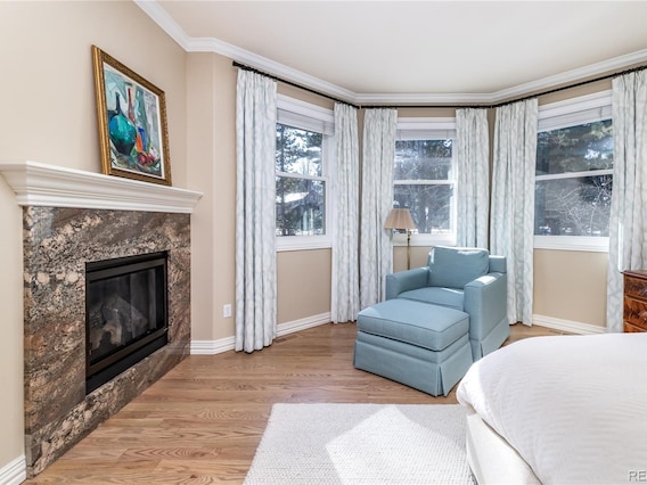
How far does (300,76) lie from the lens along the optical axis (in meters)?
3.28

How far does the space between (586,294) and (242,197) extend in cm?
339

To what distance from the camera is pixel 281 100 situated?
3241mm

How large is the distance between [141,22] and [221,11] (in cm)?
53

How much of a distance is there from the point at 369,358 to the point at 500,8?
2.60m

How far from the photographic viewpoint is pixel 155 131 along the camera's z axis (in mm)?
2434

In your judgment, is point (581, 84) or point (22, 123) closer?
point (22, 123)

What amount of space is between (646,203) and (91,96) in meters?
4.12

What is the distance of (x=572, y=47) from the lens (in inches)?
105

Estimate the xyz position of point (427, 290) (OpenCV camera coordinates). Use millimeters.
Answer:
(932, 432, 2926)

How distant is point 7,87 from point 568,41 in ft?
11.9

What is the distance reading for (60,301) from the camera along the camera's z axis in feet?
5.45

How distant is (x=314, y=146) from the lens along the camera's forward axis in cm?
367

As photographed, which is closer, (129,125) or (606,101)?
(129,125)

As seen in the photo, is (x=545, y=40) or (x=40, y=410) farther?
(x=545, y=40)

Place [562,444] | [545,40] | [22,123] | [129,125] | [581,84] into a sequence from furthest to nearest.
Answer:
[581,84], [545,40], [129,125], [22,123], [562,444]

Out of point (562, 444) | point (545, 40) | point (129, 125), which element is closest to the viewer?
point (562, 444)

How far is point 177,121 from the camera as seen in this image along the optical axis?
271 centimetres

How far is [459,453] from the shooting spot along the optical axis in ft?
5.10

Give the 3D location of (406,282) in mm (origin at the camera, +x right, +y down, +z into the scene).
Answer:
(751, 366, 2979)

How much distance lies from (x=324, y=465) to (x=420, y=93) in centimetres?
361

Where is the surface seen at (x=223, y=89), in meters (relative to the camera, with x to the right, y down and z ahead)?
(-0.84, -1.30, 2.85)

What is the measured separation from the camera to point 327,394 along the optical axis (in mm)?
2157
